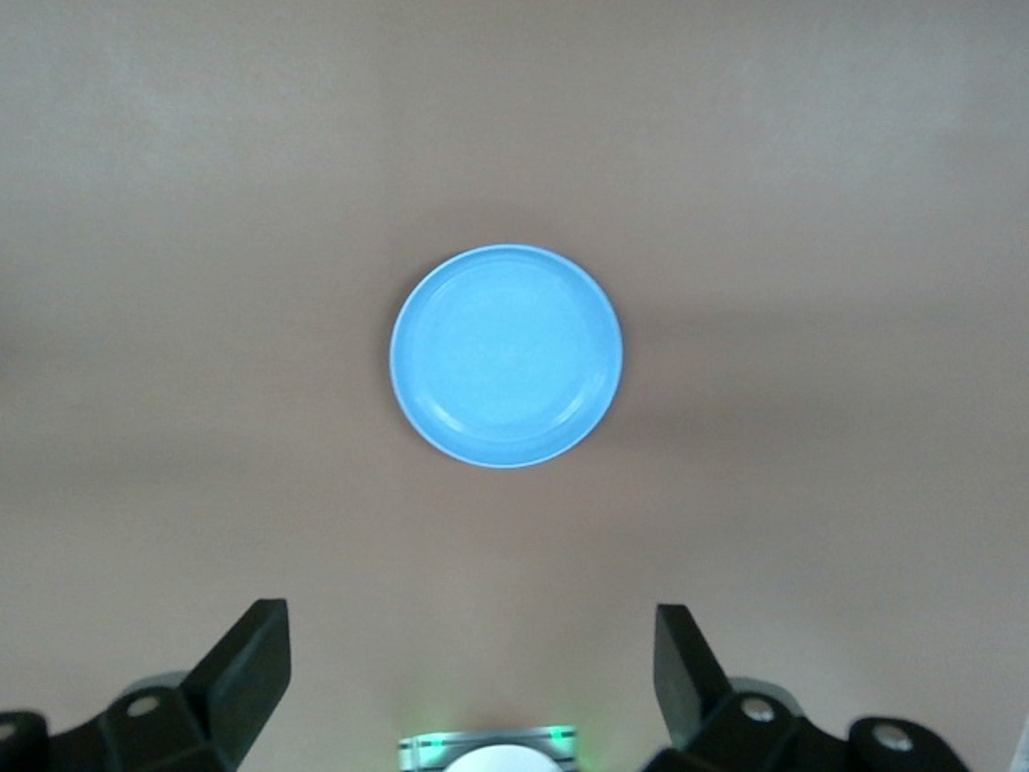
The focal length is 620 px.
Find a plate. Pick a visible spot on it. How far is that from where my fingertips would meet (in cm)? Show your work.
Where the fingertips would meet: pixel (477, 615), depth ~ 16.4 cm
Plate: pixel (505, 349), depth ~ 54.7 cm
Forward = object depth - fingertip depth = 54.7 - 16.4 = 38.3 cm
Right of the fingertips ~ 0.0 cm
Down from the fingertips ~ -9.4 cm
Distance = sqrt(forward**2 + right**2 + down**2) = sqrt(38.3**2 + 0.0**2 + (-9.4)**2) = 39.4 cm
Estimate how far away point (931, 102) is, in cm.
51.7
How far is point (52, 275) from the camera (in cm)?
50.2
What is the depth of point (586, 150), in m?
0.51
